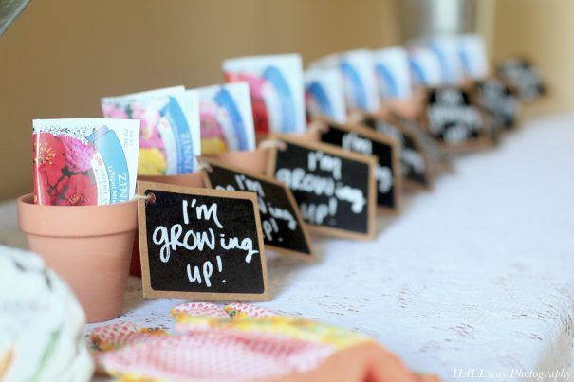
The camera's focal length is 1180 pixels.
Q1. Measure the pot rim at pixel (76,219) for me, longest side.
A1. Best guess, 8.9 centimeters.

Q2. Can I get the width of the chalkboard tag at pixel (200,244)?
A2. roughly 9.7 centimeters

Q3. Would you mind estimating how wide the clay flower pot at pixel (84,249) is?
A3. I'd put it at 10.4 centimeters.

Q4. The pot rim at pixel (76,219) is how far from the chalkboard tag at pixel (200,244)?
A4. It comes to 11.5 centimeters.

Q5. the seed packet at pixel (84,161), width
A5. Around 8.0 centimeters across.

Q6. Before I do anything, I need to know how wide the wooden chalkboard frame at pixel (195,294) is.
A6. About 10.4 centimeters, judging by the image.

